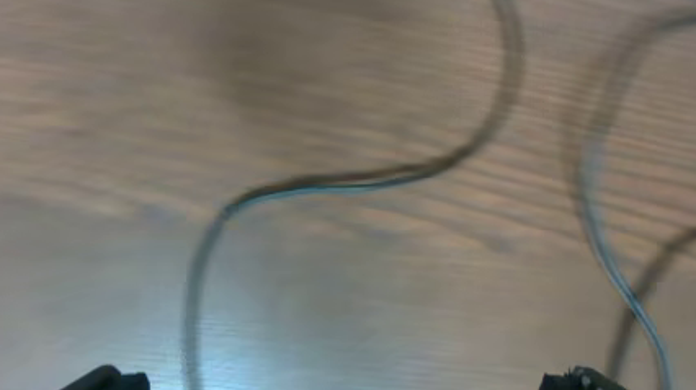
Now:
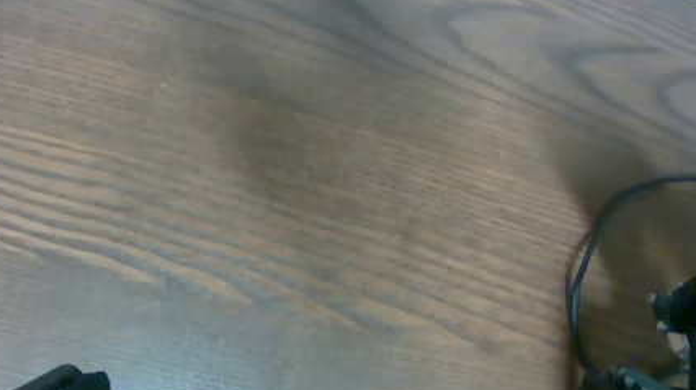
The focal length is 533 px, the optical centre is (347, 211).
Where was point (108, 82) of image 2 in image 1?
out of view
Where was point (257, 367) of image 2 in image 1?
[252, 290]
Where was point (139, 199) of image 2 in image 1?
[97, 120]
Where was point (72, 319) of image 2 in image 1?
[44, 258]
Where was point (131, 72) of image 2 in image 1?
out of view
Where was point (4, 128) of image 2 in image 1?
out of view
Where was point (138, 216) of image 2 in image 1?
[98, 139]
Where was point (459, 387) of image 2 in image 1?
[471, 290]
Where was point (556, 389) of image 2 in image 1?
[573, 282]
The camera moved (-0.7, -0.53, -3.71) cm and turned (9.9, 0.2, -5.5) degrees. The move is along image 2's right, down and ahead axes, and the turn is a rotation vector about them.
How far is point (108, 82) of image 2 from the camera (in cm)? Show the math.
Match in image 1: out of view, so can't triangulate
Depth by eye ≈ 36.7 cm
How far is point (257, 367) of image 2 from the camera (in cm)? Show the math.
Match in image 1: (252, 290)
Lens distortion: small
With the camera's turn undone = (252, 290) rotated by (-9.9, -0.2, 5.5) degrees = (234, 377)
Shift in x = 234 − 257 = -23 px
Pixels from centre = 234 − 347 = -113 px
Depth = (focal length × move right − pixels from centre × move ahead) / shift = (533 × (-0.7) − (-113) × (-3.71)) / (-23) = (-373.1 − 419.23) / (-23) = -792.33 / (-23) = 34.4 cm
